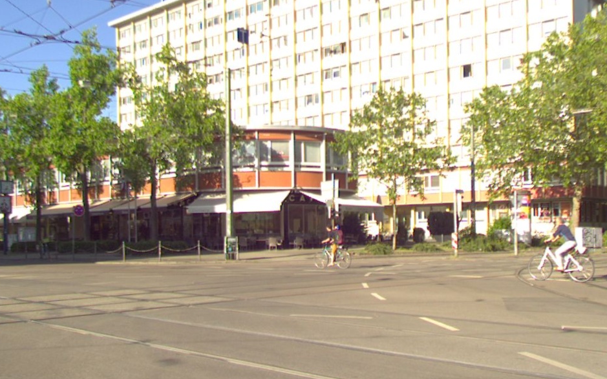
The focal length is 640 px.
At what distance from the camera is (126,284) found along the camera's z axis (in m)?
11.3

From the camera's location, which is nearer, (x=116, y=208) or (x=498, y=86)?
(x=498, y=86)

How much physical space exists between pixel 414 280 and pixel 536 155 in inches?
1512

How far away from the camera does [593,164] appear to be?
50.8 metres

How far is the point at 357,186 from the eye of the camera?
47622 mm

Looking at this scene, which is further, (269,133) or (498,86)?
(498,86)

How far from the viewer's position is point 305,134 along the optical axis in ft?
142

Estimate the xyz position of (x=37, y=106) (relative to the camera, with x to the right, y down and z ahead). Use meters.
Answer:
(-21.36, -6.44, 52.45)

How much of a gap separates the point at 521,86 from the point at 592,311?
5002 centimetres

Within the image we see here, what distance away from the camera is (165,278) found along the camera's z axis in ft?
41.6

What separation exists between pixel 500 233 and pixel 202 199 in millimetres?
21518

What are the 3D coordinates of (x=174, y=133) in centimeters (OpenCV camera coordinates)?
(-789, -329, 3969)

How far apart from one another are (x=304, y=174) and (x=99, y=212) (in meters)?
24.0

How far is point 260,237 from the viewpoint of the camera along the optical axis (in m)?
44.2

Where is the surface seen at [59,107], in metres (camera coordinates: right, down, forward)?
(-17.23, -5.58, 46.08)

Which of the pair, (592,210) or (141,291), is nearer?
(141,291)

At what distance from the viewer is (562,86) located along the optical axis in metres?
44.1

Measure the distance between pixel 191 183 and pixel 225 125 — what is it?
663 centimetres

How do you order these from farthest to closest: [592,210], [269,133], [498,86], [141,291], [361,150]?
[592,210] > [498,86] > [269,133] > [361,150] > [141,291]

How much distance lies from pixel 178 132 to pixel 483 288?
31.2 metres

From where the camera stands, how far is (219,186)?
43.7m

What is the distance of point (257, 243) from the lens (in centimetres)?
4334

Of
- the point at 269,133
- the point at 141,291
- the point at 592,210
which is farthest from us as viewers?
the point at 592,210
